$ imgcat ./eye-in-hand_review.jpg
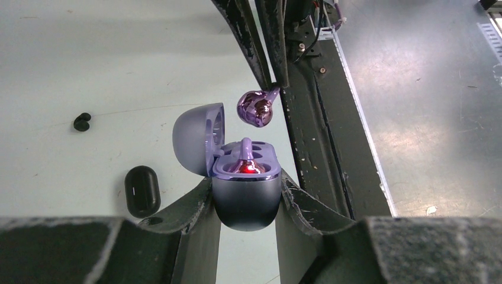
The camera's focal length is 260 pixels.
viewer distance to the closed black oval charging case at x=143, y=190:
31.4 cm
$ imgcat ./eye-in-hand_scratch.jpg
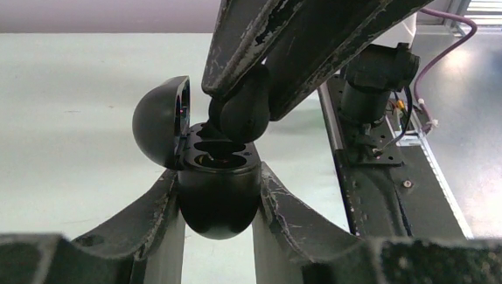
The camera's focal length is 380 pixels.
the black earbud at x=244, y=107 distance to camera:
9.9 cm
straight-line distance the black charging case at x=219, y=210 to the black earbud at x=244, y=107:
2.9 cm
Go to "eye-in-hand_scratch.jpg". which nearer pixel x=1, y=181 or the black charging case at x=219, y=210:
the black charging case at x=219, y=210
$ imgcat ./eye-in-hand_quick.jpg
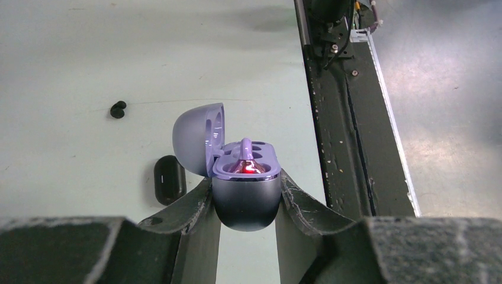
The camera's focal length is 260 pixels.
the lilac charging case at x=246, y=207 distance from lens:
9.2 cm
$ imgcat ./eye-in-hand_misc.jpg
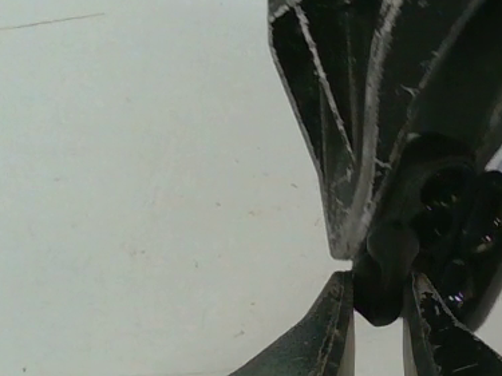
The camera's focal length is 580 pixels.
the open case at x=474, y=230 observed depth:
15.5 cm
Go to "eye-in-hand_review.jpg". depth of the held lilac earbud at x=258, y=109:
12.2 cm
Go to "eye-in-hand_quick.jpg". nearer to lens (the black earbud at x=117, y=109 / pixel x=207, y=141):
pixel x=207, y=141
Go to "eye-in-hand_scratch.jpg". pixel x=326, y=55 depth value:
9.5 cm
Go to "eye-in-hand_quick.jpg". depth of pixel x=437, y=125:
41.1 cm
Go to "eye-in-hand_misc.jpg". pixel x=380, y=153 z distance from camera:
15.3 cm
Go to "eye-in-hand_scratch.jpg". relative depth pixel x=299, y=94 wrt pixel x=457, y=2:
-64.3 cm
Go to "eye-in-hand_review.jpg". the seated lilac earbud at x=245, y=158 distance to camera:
9.6 cm
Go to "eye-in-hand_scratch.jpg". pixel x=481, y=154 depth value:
52.7 cm
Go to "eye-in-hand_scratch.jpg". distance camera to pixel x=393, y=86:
47.6 cm
